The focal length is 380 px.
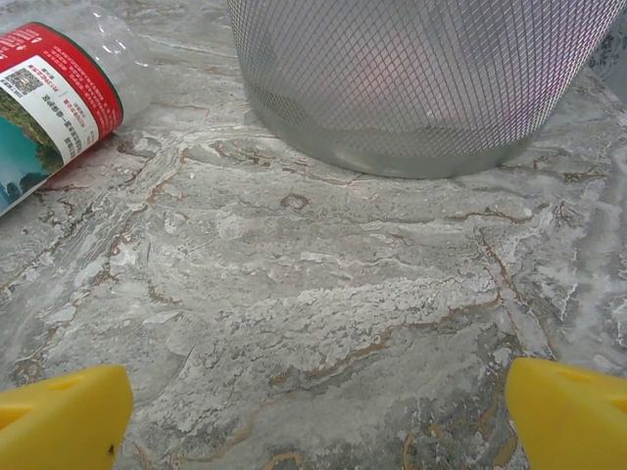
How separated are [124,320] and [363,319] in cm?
10.2

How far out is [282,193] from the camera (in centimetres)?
20.7

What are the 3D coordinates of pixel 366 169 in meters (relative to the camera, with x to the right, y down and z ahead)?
(0.029, -0.036, 0.212)

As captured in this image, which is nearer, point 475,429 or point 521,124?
point 475,429

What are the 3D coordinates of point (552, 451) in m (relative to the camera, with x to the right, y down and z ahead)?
(0.049, 0.045, 0.078)

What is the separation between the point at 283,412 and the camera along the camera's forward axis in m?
0.140

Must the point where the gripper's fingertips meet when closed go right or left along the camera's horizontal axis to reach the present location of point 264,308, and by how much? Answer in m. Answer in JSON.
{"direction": "left", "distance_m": 0.023}

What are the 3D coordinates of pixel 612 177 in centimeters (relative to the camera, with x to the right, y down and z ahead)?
(17.2, -3.3, 21.9)

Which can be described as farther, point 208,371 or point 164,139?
point 164,139

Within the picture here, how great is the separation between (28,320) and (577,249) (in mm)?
254

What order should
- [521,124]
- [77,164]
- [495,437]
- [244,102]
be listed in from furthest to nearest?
[244,102]
[77,164]
[521,124]
[495,437]

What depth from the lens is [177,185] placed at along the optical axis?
0.689 ft

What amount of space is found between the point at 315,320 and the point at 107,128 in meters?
0.164

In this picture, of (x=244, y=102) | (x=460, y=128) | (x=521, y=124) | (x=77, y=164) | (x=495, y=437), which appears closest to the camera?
(x=495, y=437)

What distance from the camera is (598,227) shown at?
0.642ft

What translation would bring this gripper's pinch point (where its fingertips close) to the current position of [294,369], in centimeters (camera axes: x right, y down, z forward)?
(-0.9, 1.7, 5.7)

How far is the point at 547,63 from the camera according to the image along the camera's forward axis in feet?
0.519

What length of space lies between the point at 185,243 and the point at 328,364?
0.297ft

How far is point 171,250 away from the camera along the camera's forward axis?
183 mm

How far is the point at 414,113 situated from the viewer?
0.536 feet

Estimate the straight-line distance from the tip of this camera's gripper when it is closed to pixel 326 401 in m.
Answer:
0.057

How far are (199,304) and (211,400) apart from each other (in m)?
0.042

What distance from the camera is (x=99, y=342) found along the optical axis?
156 mm

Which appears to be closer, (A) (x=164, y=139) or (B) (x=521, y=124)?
(B) (x=521, y=124)

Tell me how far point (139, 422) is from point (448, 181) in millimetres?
186

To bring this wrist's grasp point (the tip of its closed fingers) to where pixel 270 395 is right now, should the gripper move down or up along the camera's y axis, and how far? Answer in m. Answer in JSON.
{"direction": "down", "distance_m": 0.025}

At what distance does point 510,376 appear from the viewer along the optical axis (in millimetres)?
93
